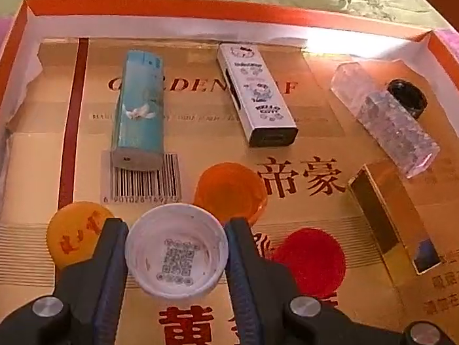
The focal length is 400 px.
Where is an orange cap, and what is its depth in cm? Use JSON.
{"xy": [232, 191], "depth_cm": 16.8}
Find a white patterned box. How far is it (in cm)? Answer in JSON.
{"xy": [256, 94], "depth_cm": 21.0}
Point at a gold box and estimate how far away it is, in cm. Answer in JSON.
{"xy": [392, 225], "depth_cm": 16.0}
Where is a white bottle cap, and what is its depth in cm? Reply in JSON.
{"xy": [176, 250], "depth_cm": 12.0}
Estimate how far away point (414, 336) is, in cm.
6.4
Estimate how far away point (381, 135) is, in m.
0.21
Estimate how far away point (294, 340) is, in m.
0.07
